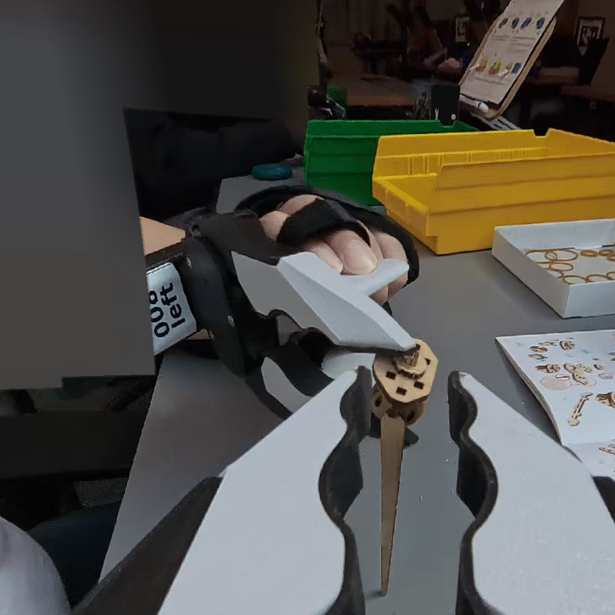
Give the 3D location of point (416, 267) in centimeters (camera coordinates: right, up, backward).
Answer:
(6.5, 2.2, -30.2)

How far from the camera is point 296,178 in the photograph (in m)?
1.093

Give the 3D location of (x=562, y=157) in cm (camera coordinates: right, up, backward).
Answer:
(30.3, 17.6, -60.7)

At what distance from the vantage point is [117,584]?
0.247 ft

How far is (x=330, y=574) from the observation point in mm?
70

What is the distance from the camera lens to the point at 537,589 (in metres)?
0.061

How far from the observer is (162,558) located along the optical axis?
0.259 ft

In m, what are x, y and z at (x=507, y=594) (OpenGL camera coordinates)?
(0.027, -0.039, -0.061)

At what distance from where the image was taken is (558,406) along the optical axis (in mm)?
320

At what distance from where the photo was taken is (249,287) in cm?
24.1

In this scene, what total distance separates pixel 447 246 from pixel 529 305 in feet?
0.531

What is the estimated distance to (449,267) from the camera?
1.965 ft

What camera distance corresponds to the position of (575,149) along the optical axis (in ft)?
2.466
